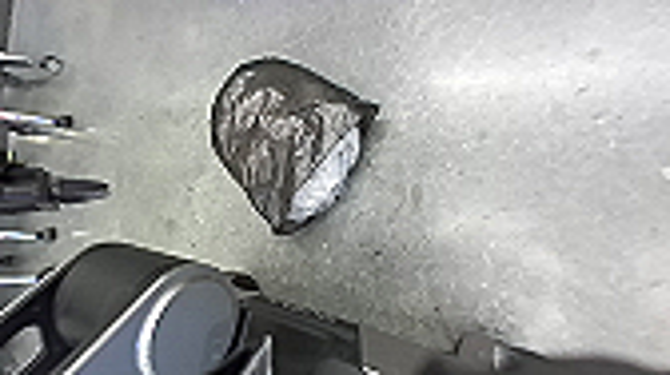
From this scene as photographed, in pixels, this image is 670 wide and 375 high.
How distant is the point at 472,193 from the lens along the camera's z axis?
2.225 feet

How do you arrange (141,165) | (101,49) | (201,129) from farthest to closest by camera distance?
(101,49) > (141,165) > (201,129)

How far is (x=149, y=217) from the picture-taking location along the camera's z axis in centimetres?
121.0

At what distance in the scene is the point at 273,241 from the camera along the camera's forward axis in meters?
0.915

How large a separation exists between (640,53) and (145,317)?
2.514 ft

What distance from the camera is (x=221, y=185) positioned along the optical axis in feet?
3.402

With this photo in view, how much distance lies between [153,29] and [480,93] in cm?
117.3

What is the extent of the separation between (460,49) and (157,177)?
100.2 cm

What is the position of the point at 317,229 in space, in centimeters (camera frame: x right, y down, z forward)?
(-4.0, 9.9, 85.0)

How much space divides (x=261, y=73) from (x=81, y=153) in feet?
3.884

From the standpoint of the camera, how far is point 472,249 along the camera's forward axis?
670 mm

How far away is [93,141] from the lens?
57.25 inches

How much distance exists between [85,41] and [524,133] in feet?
5.820

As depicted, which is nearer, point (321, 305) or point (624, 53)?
point (624, 53)

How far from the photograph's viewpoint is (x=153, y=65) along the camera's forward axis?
1272mm

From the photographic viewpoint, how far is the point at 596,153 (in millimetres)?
586

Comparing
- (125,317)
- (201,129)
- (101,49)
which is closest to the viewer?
(125,317)

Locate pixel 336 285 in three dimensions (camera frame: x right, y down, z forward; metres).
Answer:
(0.006, 0.220, 0.808)

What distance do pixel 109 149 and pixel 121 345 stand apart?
4.312 ft

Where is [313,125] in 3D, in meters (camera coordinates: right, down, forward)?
(-0.040, -0.118, 0.690)

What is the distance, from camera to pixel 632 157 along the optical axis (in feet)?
1.842

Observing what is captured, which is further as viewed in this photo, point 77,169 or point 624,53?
point 77,169
